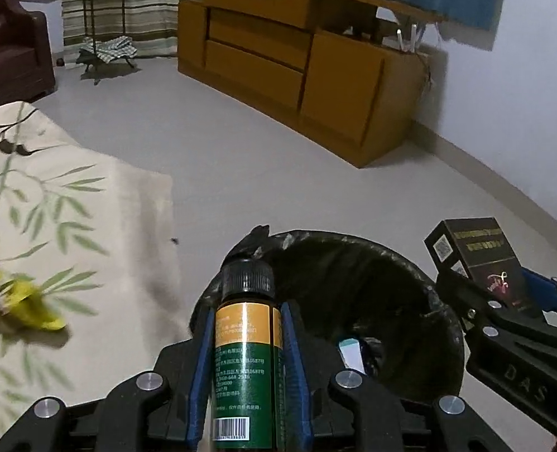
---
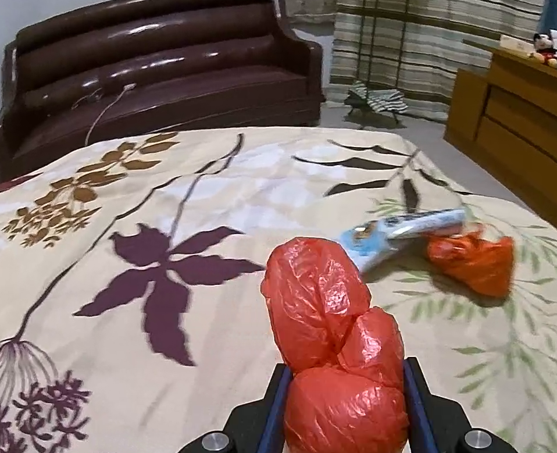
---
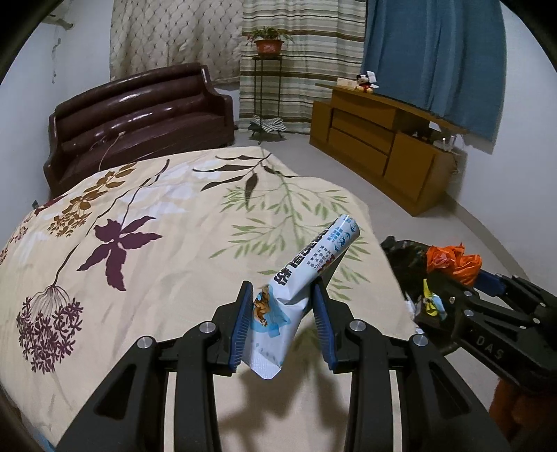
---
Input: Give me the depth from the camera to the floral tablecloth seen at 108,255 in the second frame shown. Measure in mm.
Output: 254
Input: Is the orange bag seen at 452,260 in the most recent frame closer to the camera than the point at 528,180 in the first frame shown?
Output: Yes
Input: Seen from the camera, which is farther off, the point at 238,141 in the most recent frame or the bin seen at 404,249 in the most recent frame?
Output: point at 238,141 in the most recent frame
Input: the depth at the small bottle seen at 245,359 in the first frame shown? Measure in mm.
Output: 99
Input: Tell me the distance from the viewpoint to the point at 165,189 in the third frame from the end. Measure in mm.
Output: 260
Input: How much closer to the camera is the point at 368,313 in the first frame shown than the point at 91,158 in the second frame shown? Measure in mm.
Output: 98
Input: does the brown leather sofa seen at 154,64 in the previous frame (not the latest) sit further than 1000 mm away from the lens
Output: Yes
